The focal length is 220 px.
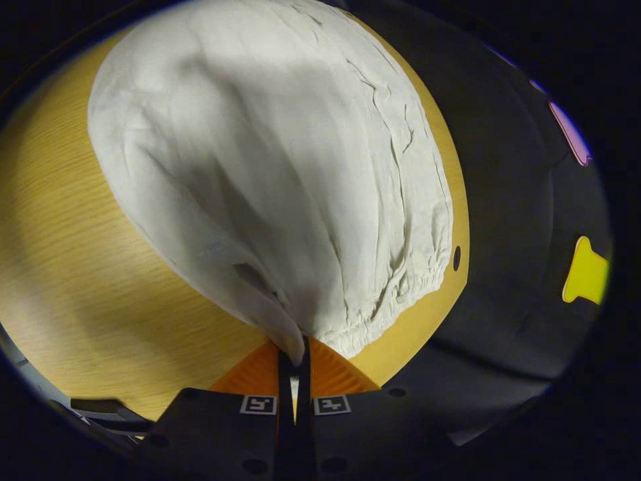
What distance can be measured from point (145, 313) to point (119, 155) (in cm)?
9.3

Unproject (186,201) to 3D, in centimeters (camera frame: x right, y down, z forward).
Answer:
(-6.0, -2.1, 8.3)

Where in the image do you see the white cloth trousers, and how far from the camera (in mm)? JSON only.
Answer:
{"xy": [285, 168], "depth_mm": 116}

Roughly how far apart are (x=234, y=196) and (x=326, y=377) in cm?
10.9

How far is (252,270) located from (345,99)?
17.2 cm

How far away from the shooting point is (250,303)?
0.103 m

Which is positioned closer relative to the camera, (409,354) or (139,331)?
(139,331)

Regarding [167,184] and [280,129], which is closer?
[167,184]

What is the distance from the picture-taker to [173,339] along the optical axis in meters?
0.086

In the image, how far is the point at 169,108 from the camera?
0.232ft

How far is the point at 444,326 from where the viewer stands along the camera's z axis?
20.71 inches

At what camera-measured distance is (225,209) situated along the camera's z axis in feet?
0.316

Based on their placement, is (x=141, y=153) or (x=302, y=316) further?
(x=302, y=316)

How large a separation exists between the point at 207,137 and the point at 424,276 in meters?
0.258

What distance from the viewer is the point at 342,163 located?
0.143 m

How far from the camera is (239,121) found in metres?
0.096

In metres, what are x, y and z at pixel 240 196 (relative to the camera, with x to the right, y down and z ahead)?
(-0.040, -0.025, 0.100)

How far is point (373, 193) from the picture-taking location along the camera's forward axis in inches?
6.36
